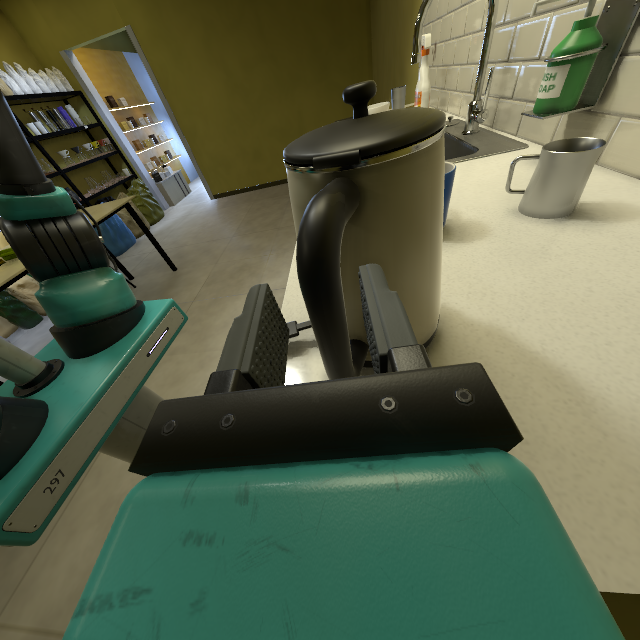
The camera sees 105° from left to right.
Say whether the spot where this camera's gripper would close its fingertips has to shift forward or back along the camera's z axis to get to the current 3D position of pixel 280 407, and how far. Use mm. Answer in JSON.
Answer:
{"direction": "back", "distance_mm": 66}

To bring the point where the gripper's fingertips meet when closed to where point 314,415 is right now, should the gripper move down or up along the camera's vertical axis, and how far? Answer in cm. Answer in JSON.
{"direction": "down", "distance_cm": 3.4}

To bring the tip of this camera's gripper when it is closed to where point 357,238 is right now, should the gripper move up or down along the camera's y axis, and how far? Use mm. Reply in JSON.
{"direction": "up", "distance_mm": 49}

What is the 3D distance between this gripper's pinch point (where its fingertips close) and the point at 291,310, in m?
0.238

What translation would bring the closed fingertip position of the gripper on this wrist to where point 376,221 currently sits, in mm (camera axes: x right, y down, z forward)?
(39, -57, 33)

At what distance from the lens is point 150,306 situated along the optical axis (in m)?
0.622

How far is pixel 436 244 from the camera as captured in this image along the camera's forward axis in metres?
0.197

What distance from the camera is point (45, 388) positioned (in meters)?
0.484

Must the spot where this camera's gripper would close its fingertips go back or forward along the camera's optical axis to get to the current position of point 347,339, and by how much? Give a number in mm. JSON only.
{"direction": "forward", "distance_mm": 30}

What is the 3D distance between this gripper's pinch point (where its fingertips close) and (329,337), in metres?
0.029

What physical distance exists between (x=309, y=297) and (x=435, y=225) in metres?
0.125

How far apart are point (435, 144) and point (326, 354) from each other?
0.152 metres

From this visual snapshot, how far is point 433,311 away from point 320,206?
0.171 m

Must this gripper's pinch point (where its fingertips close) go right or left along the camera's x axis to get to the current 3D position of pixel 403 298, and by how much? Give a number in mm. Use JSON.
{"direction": "right", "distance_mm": 72}

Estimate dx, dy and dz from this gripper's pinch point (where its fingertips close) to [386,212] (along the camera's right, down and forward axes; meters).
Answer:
(0.044, -0.062, 0.030)

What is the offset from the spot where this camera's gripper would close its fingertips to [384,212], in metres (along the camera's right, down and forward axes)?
(0.043, -0.062, 0.030)

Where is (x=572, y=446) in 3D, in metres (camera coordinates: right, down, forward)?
(0.194, 0.097, 0.185)

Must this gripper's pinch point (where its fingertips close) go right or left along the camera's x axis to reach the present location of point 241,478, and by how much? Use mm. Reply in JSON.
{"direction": "left", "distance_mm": 18}

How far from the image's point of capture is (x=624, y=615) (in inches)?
21.30

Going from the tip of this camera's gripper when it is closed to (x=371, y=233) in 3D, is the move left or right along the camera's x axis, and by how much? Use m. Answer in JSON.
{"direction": "right", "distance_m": 0.036}
